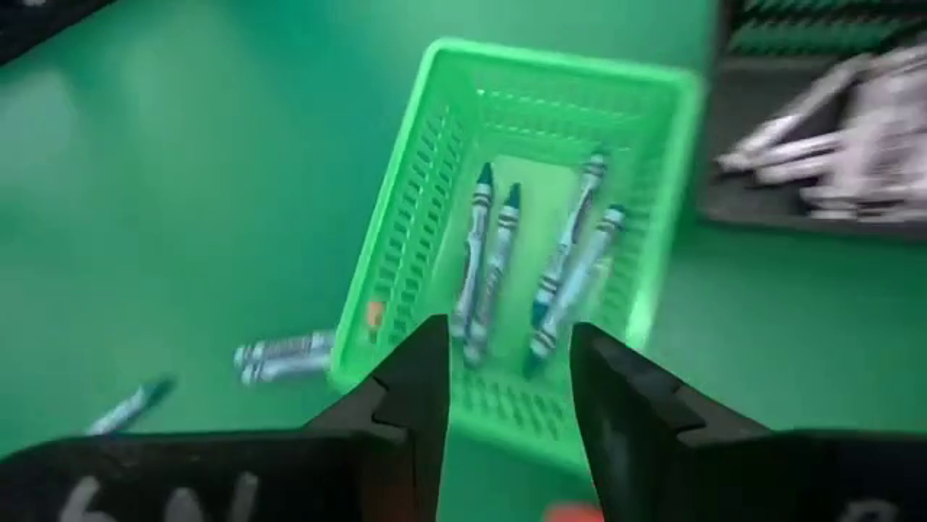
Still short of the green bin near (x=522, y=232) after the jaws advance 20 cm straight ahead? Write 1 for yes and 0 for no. 0
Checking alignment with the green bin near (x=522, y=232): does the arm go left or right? Right
